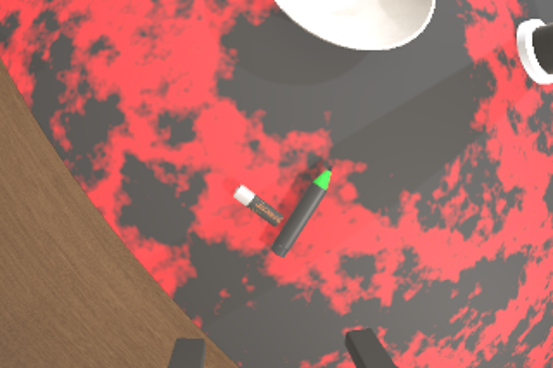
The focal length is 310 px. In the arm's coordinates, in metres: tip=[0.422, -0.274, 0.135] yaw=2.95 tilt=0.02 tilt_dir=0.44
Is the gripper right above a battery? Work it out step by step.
Battery: pixel (258, 204)
Going straight down, the gripper lands at: (258, 216)
Error right in the image: about -0.001 m
Error up in the image: about 0.014 m
Image right, in the arm's axes = (cos(yaw), sin(yaw)) = (cos(2.95), sin(2.95)) = (-0.982, 0.190)
Image up, in the arm's axes = (-sin(yaw), cos(yaw)) = (-0.190, -0.982)
Move = error right * image right + error up * image up = -0.001 * (-0.982, 0.190) + 0.014 * (-0.190, -0.982) = (-0.002, -0.014) m
New position = tip + move = (0.422, -0.274) + (-0.002, -0.014) = (0.420, -0.288) m
Distance to move = sqrt((-0.002)^2 + (-0.014)^2) = 0.014 m
Lined up (within 0.02 m)? 0.014 < 0.02, so yes
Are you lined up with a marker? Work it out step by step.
Marker: pixel (301, 215)
Going straight down, the gripper lands at: (258, 216)
Error right in the image: about 0.039 m
Error up in the image: about 0.004 m
Image right, in the arm's axes = (cos(yaw), sin(yaw)) = (cos(2.95), sin(2.95)) = (-0.982, 0.190)
Image up, in the arm's axes = (-sin(yaw), cos(yaw)) = (-0.190, -0.982)
Move = error right * image right + error up * image up = 0.039 * (-0.982, 0.190) + 0.004 * (-0.190, -0.982) = (-0.039, 0.003) m
New position = tip + move = (0.422, -0.274) + (-0.039, 0.003) = (0.383, -0.271) m
Distance to move = sqrt((-0.039)^2 + 0.003^2) = 0.039 m
Lined up (within 0.02 m)? 0.039 >= 0.02, so no
